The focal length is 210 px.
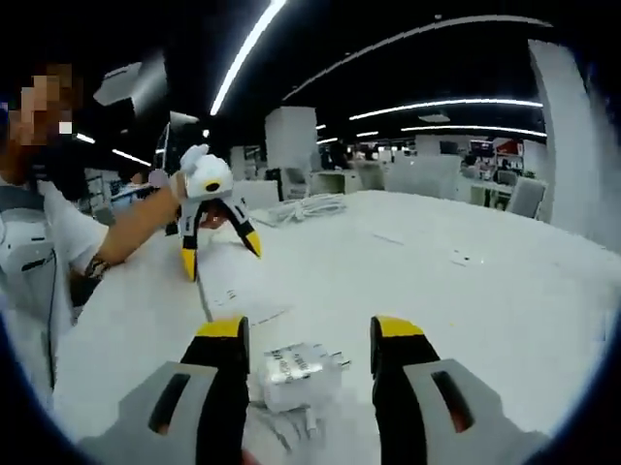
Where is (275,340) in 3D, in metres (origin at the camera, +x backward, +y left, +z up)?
(-0.169, 0.032, -0.101)

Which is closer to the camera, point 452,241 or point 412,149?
point 452,241

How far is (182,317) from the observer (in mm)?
193

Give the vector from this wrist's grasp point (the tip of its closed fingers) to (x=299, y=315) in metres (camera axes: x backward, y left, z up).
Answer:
(-0.076, 0.023, -0.033)

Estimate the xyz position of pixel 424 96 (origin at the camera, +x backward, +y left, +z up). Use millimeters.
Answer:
(-3315, -2560, 3036)

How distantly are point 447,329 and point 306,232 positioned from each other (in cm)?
35.6

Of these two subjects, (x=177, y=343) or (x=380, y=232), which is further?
(x=380, y=232)

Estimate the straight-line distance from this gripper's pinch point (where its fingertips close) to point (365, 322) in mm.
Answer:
79

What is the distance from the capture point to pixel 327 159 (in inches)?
171.19

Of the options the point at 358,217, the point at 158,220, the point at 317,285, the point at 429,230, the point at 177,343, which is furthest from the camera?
the point at 358,217

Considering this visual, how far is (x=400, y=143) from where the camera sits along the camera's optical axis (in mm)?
4428

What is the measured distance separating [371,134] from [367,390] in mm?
5476

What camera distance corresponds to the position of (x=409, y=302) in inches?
7.91

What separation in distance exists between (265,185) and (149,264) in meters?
2.02

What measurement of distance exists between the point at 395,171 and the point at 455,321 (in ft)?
3.83

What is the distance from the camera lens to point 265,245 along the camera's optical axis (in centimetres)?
40.4

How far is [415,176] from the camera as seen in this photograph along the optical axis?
1.04m

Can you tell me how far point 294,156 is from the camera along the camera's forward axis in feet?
14.54

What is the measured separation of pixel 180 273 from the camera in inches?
11.69

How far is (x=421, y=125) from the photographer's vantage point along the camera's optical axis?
3951 mm

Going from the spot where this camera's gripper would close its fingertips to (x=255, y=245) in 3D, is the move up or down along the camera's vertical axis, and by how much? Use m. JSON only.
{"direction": "up", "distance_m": 0.033}

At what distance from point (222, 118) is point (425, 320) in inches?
228.25

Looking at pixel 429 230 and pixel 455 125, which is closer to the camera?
pixel 429 230

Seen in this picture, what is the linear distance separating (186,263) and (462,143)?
535.5 cm

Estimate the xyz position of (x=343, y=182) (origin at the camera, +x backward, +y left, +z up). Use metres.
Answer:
(-3.440, -0.567, 0.849)

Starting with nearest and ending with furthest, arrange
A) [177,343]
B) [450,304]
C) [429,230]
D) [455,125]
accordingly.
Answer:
[177,343] < [450,304] < [429,230] < [455,125]

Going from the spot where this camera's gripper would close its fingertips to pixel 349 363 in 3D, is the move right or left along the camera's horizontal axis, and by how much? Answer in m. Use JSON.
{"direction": "right", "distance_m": 0.021}
